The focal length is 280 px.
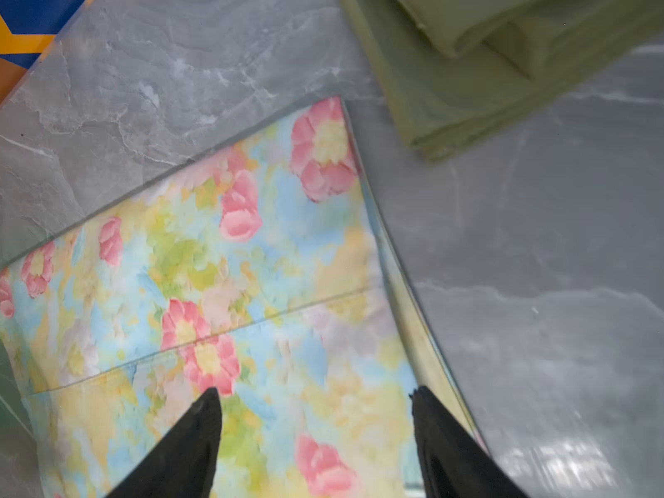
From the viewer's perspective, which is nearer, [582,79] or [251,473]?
[582,79]

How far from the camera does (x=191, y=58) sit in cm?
18.1

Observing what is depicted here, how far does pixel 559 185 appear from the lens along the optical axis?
0.125m

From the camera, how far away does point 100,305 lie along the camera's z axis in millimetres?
195

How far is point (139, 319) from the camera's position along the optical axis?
7.42 inches

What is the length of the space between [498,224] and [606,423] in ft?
0.285

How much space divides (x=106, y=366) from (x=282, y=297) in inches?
5.84

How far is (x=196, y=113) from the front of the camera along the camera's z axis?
183mm

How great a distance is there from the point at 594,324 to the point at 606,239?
3.3 centimetres

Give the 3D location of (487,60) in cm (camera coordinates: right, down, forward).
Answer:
(6.5, -7.4, 12.0)

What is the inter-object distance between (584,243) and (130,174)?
0.908ft

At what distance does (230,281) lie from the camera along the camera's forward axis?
0.549 ft

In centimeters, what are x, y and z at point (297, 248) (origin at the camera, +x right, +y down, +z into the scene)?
(-2.0, 0.0, 15.5)

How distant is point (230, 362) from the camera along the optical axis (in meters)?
0.173

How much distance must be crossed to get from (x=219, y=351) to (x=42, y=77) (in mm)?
284

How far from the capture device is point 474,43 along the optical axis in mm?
108

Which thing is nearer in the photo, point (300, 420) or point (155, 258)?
point (300, 420)

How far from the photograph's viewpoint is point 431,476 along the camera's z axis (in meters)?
0.084

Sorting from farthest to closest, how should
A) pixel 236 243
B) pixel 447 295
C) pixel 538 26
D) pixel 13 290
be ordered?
pixel 13 290, pixel 236 243, pixel 447 295, pixel 538 26

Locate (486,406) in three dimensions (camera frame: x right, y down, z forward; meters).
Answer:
(0.072, 0.069, 0.138)

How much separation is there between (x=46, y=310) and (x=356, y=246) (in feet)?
0.878

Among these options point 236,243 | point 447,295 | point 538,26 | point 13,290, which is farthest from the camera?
point 13,290

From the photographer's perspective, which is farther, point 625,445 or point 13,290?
point 13,290
